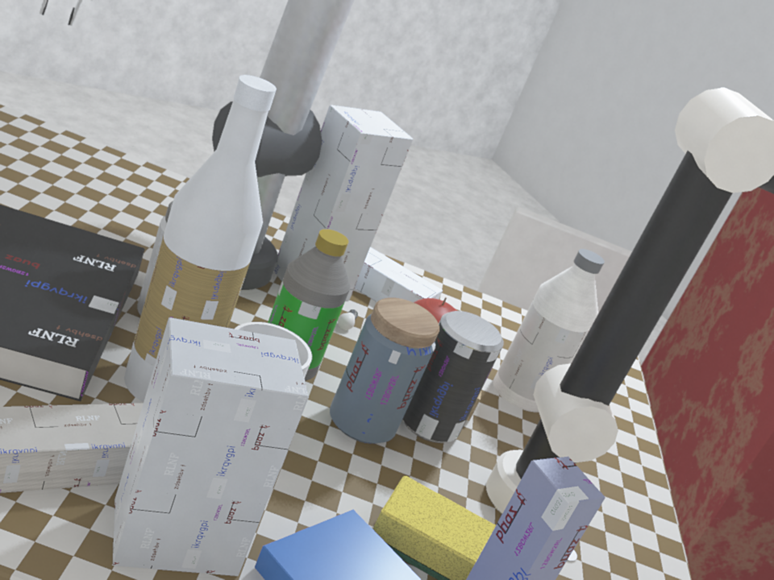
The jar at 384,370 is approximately 6.8 cm in width.
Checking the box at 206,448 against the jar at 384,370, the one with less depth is the box.
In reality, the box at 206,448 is 10.8 cm wide.
